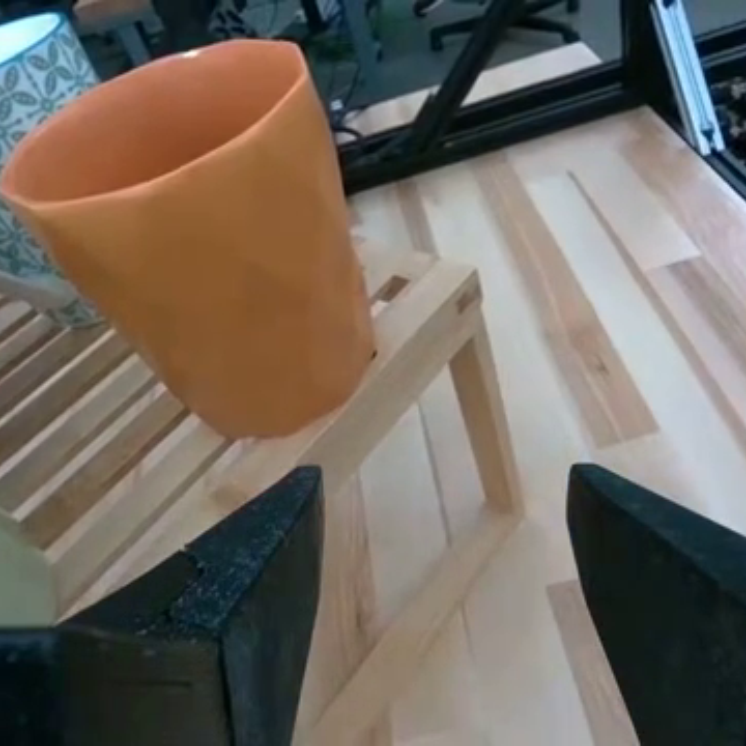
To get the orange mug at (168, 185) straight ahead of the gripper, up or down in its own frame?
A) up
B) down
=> A) up
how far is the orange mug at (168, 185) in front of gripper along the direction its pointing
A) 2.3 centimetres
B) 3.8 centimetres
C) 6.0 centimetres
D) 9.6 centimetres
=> C) 6.0 centimetres
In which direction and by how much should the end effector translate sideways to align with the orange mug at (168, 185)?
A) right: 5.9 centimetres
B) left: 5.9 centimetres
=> B) left: 5.9 centimetres
